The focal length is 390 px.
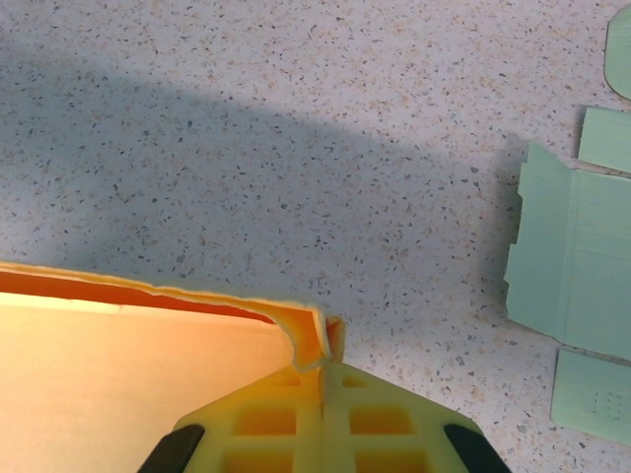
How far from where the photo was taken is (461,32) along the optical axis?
24.8cm

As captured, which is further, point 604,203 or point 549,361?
point 604,203

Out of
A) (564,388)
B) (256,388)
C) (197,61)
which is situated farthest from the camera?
(197,61)

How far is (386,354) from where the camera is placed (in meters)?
0.192

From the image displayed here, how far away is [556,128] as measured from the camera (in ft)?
0.740

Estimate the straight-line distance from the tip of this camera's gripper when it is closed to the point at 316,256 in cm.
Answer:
11.7

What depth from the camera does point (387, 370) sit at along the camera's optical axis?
0.623ft

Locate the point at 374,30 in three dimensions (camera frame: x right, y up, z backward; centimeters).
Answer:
(3.7, 13.7, -25.0)

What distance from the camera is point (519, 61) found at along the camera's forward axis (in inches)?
9.45

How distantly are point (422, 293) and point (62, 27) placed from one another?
0.290 meters

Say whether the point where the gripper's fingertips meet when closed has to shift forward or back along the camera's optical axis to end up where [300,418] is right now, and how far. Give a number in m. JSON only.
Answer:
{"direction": "back", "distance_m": 0.026}

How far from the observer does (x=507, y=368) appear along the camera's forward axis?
0.189m

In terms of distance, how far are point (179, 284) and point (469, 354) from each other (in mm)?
153

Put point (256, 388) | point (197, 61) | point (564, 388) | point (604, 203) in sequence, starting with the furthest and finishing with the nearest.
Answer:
1. point (197, 61)
2. point (604, 203)
3. point (564, 388)
4. point (256, 388)

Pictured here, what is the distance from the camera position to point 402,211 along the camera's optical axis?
21.3 centimetres

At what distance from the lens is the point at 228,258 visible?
0.209m

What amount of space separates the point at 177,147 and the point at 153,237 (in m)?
0.057

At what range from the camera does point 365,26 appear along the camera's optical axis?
0.251m

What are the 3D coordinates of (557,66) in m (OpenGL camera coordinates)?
(0.150, 0.109, -0.238)

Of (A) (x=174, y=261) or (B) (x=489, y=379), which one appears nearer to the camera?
(B) (x=489, y=379)

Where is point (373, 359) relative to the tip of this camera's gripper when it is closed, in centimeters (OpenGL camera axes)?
(2.7, -2.4, -9.9)

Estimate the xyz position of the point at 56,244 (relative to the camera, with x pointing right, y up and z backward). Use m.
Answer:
(-0.145, -0.002, -0.213)

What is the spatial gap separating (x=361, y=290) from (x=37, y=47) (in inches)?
10.38

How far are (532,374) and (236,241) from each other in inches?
6.50

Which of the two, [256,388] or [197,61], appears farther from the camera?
[197,61]

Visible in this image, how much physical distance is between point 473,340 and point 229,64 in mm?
217

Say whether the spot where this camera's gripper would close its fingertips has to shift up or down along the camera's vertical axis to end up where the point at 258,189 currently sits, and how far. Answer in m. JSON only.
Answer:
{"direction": "up", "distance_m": 0.063}
